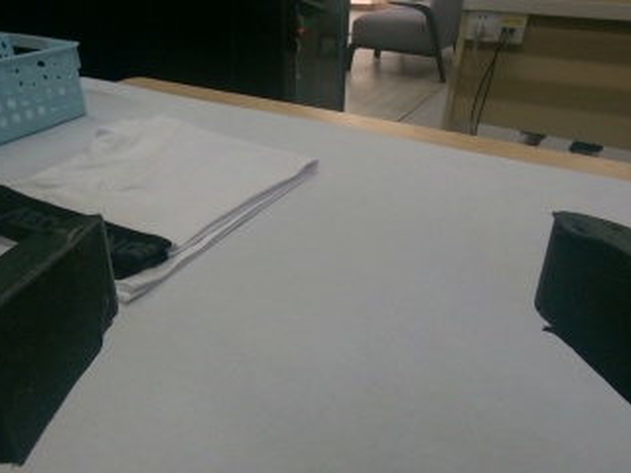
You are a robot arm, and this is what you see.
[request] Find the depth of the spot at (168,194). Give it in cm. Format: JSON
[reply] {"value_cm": 35.5}
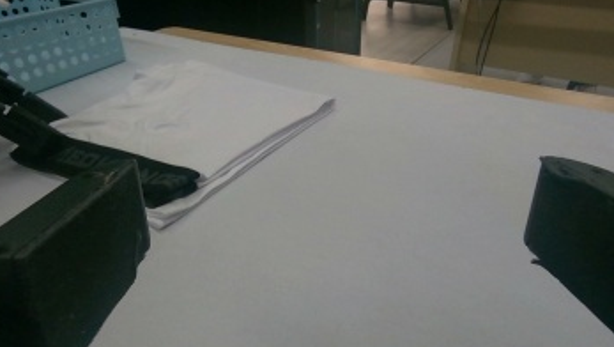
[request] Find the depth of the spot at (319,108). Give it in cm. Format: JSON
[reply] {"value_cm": 37.8}
